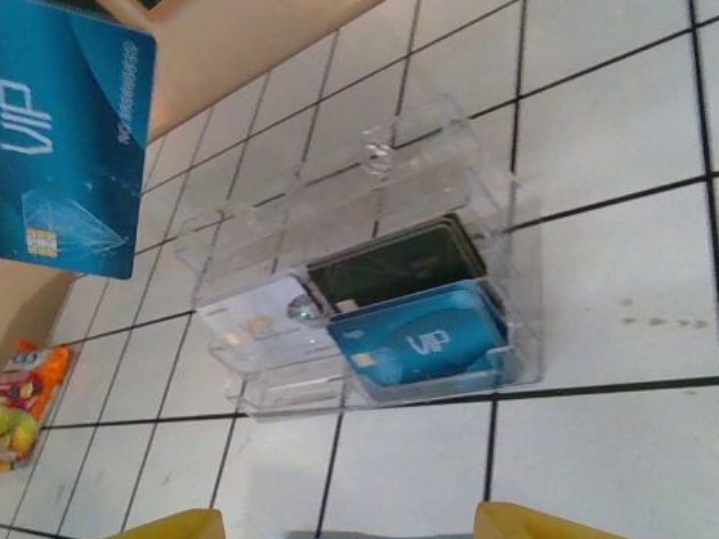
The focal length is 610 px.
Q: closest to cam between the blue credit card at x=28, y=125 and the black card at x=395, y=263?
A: The blue credit card.
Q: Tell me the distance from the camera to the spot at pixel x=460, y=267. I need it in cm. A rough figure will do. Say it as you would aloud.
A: Twenty-eight centimetres.
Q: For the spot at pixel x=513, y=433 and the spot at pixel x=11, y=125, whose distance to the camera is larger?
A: The spot at pixel x=513, y=433.
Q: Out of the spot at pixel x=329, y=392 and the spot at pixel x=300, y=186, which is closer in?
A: The spot at pixel x=329, y=392.
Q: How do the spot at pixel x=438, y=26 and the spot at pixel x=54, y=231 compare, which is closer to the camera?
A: The spot at pixel x=54, y=231.
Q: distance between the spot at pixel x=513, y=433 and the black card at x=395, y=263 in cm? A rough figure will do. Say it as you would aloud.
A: Ten centimetres.
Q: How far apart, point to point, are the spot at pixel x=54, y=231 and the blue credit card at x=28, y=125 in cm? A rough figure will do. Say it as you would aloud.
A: Three centimetres.
